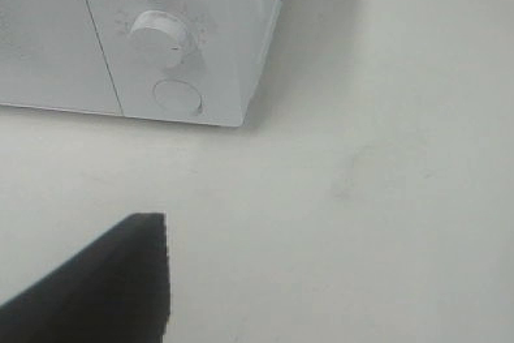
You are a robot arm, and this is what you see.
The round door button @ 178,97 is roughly 1.3 in across.
